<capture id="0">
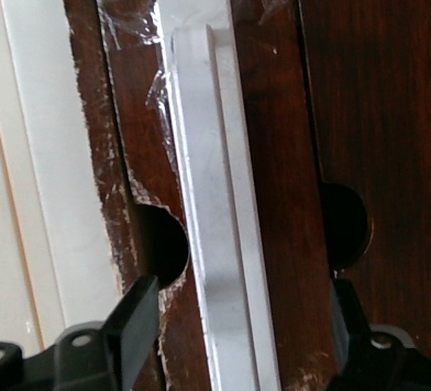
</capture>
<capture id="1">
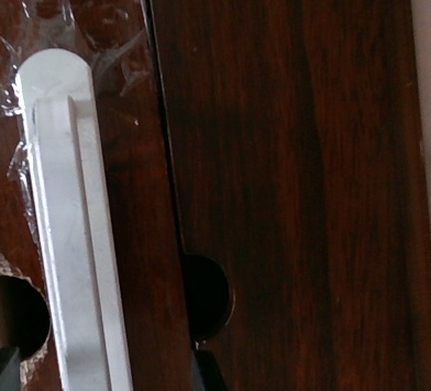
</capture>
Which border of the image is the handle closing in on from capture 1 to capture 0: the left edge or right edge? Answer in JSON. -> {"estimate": "right edge"}
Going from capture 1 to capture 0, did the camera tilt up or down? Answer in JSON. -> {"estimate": "down"}
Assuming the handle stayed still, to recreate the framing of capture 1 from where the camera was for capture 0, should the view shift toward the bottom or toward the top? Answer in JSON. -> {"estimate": "toward the top"}
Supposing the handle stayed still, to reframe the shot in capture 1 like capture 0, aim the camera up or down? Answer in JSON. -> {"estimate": "down"}
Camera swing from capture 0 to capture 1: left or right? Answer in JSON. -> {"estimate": "right"}
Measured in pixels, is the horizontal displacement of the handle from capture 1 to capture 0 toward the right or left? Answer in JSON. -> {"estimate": "right"}
